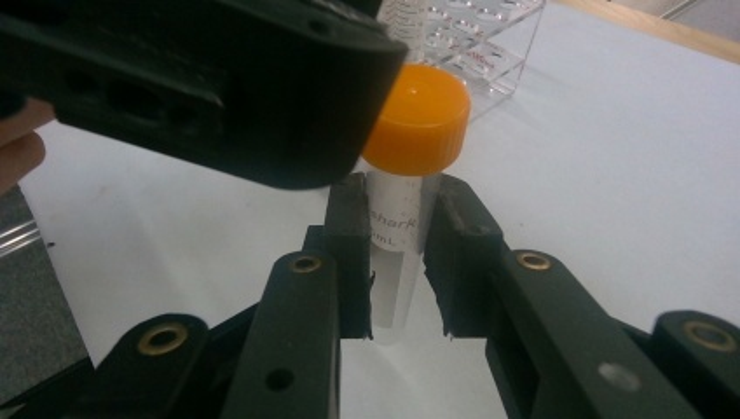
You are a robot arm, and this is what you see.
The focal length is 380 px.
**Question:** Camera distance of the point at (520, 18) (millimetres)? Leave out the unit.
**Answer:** 234

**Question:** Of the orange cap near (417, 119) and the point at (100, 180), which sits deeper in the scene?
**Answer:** point at (100, 180)

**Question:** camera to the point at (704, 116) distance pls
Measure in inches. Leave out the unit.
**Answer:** 11.1

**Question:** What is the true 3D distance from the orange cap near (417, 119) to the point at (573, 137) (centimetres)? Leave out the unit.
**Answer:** 25.5

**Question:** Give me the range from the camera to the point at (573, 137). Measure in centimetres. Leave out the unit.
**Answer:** 26.7

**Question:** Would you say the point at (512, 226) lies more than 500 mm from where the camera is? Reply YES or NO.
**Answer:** NO

